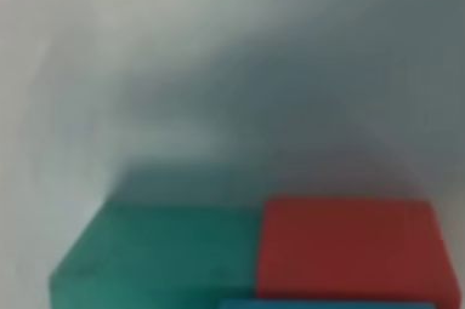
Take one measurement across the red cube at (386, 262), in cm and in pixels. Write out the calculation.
Physical size ≈ 4.4 cm
Edges: (261, 225), (457, 283)
Apparent size = √((457 − 261)² + (283 − 225)²) = 204 px
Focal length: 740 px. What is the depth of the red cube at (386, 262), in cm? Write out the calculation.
Depth = focal length × physical size / apparent size = 740 × 4.4 / 204 = 16.0 cm
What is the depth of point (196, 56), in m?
0.17
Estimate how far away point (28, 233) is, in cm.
18.1
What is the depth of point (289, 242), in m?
0.16
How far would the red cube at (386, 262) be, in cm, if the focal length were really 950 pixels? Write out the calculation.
Depth = focal length × physical size / apparent size = 950 × 4.4 / 204 = 20.5 cm
